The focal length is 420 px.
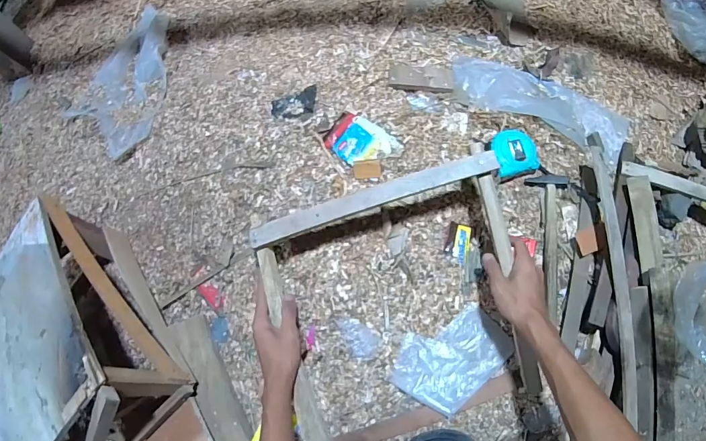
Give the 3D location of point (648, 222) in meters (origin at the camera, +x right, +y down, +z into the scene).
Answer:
(0.452, -0.010, 0.521)

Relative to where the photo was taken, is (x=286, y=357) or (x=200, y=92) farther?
(x=200, y=92)

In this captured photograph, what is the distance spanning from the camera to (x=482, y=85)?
0.680 metres

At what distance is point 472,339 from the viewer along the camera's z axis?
56.8 centimetres

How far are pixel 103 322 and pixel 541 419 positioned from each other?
76.7 cm

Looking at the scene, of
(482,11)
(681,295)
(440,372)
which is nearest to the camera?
(681,295)

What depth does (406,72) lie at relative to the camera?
26.93 inches

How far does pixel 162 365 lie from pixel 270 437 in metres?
0.199

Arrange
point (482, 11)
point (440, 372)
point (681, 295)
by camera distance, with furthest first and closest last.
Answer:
1. point (482, 11)
2. point (440, 372)
3. point (681, 295)

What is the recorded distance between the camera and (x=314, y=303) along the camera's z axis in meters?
0.599

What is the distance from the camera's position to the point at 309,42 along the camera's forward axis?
0.727m

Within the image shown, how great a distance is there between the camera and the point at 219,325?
620 mm

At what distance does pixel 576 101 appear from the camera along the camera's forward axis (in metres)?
0.659

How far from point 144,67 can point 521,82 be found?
722mm

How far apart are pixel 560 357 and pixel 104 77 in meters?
1.017

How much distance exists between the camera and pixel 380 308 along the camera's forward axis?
0.594 meters

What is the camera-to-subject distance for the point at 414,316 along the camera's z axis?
588 millimetres

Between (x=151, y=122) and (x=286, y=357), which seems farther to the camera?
(x=151, y=122)

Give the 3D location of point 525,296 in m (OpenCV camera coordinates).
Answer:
(0.208, 0.090, 0.464)

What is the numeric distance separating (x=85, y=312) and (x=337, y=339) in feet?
1.628

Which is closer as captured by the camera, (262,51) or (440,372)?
(440,372)

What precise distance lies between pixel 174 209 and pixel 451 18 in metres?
0.599

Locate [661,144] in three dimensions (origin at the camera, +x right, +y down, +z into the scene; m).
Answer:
(0.570, -0.164, 0.613)
